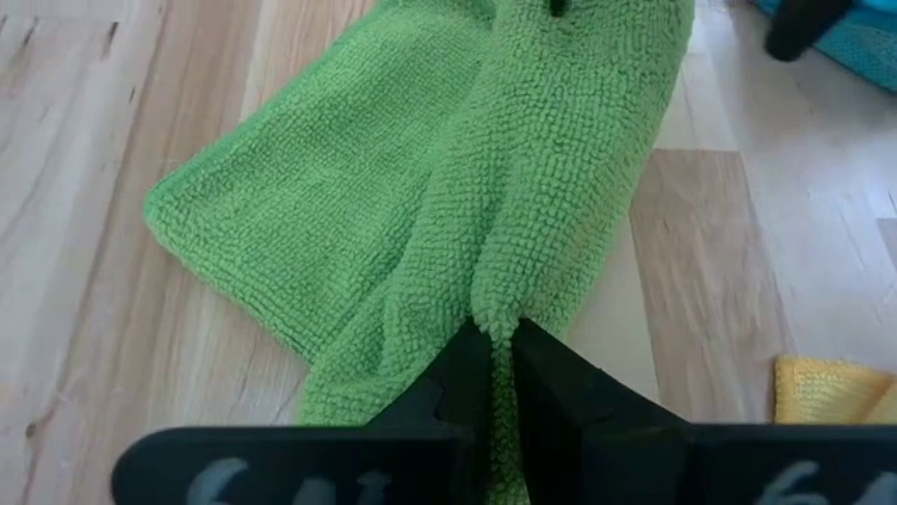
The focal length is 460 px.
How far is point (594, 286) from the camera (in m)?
0.14
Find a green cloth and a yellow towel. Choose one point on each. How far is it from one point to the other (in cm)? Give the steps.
Green cloth: at (407, 204), depth ≈ 13.6 cm
Yellow towel: at (833, 392), depth ≈ 12.8 cm
Offset in the image plane ≈ 13.4 cm
Depth offset = 13.6 − 12.8 = 0.8 cm
Total distance = √(offset in the image plane² + depth offset²) = √(13.4² + 0.8²) = 13.4 cm
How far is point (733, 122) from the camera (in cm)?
16.8
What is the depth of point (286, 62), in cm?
16.0
